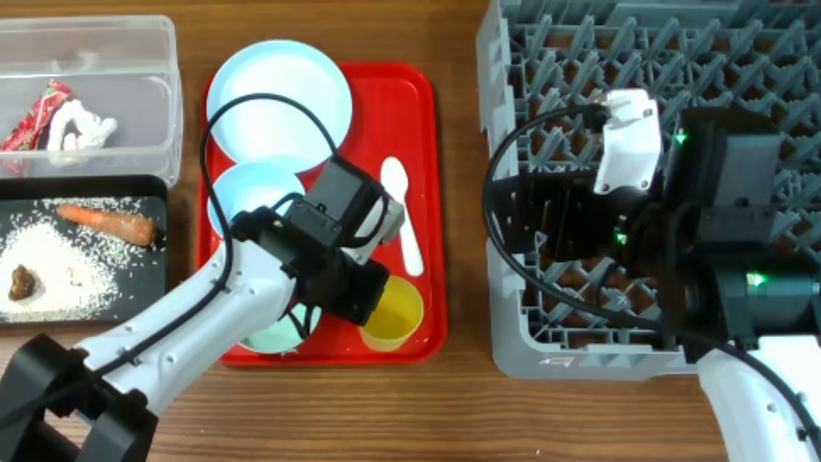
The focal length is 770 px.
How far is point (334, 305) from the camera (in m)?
0.766
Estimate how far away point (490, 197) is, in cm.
67.5
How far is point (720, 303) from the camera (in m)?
0.455
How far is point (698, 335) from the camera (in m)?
0.481
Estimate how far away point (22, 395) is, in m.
0.446
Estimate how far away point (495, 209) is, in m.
0.667
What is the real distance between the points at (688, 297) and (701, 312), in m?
0.013
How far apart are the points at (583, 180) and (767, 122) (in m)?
0.135
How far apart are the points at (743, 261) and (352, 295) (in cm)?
36.5
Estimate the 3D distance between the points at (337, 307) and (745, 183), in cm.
37.9
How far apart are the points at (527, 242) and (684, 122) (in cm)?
15.6
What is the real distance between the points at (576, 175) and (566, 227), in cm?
4.4
